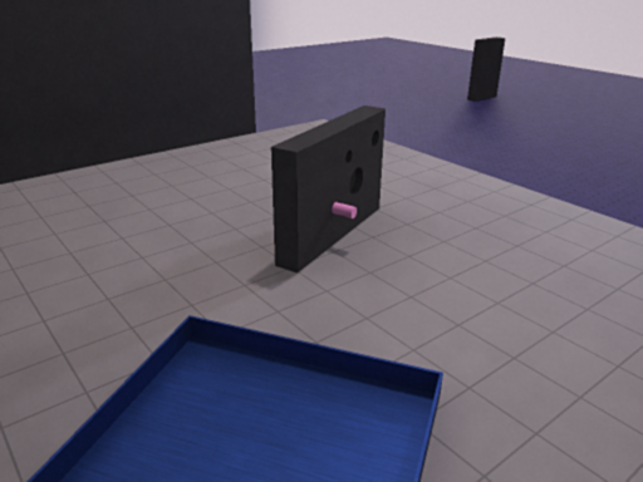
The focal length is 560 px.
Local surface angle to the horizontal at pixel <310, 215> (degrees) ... 90 degrees
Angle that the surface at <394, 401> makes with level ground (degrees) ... 0 degrees
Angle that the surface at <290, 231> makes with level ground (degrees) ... 90 degrees
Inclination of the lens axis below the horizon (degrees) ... 27 degrees
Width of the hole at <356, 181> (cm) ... 2.5 centimetres
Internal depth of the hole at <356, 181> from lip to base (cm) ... 0.7 centimetres
